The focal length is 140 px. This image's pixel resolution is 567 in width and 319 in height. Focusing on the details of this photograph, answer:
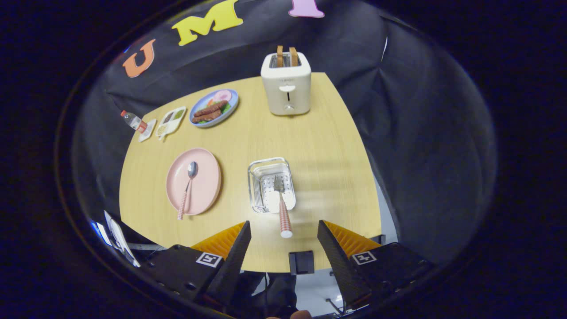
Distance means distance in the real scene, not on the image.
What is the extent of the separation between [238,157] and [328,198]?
0.258 meters

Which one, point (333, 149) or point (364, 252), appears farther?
point (333, 149)

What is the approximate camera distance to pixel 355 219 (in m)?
0.273

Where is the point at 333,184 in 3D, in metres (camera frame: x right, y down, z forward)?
(0.108, 0.059, 0.319)

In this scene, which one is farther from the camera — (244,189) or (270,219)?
(244,189)

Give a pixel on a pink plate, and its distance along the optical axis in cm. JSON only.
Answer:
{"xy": [206, 170], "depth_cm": 35.1}

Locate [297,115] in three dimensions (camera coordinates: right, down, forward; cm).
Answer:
(3.1, -16.8, 42.0)

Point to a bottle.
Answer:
[134, 121]

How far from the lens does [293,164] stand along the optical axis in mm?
352

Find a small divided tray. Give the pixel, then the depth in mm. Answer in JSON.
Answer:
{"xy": [170, 120], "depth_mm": 436}

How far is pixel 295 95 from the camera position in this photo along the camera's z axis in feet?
1.049

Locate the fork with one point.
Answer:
(282, 208)

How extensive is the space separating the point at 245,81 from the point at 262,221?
24.94 inches

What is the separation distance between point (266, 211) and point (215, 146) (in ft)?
0.886

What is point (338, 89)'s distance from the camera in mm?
738

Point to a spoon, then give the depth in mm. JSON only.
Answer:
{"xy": [188, 186], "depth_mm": 323}

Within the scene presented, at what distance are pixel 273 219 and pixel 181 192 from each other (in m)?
0.287

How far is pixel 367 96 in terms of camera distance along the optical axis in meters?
0.719

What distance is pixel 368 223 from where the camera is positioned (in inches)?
10.37

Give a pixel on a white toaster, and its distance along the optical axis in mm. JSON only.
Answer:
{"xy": [286, 88], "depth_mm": 291}

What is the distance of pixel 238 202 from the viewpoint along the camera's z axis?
0.318m

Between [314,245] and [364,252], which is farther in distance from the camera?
[314,245]

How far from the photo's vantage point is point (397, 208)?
2.342 ft
